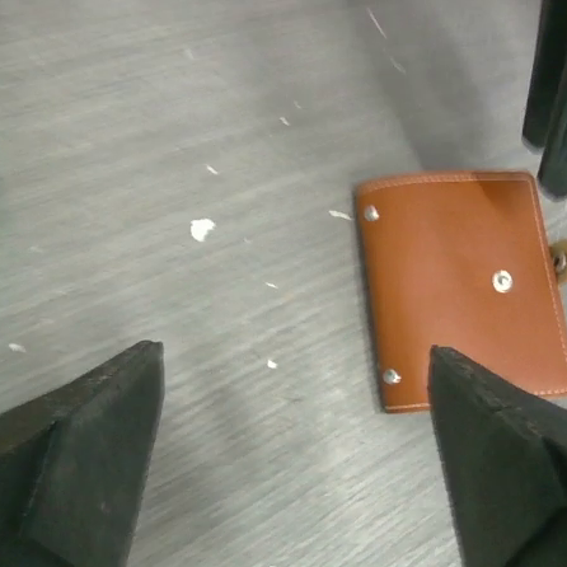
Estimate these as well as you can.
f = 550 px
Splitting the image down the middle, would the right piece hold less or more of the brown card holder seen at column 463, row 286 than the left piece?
more
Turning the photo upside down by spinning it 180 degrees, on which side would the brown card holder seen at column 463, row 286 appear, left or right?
left
